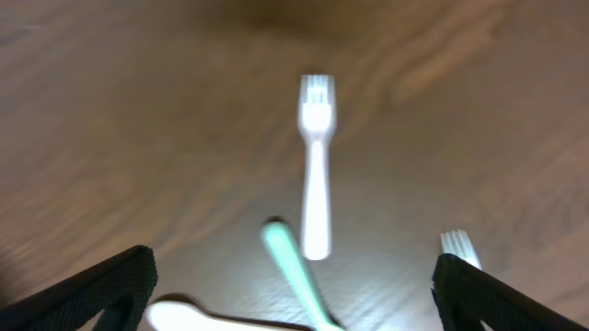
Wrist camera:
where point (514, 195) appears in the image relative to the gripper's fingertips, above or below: above
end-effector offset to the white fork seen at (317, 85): right 0.8in, then up 1.0in, then forward 7.5in
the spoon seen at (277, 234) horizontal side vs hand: left
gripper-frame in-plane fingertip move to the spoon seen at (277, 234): left 0.5in, then down 3.9in
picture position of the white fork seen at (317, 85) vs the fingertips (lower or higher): higher
